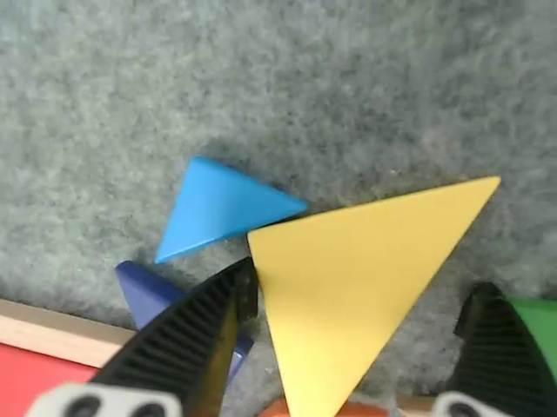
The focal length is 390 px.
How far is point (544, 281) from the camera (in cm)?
11.2
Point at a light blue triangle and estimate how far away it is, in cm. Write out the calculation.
Pixel: (221, 203)
Edges: (205, 158), (232, 235)
Apparent size = √((232 − 205)² + (235 − 158)²) = 82 px
Actual size ≈ 2.2 cm
Distance = focal length × actual size ÷ apparent size = 390 × 2.2 ÷ 82 = 10.5 cm
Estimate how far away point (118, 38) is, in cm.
11.2
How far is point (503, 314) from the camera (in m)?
0.097
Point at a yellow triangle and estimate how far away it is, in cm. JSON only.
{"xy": [343, 273], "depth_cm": 10.9}
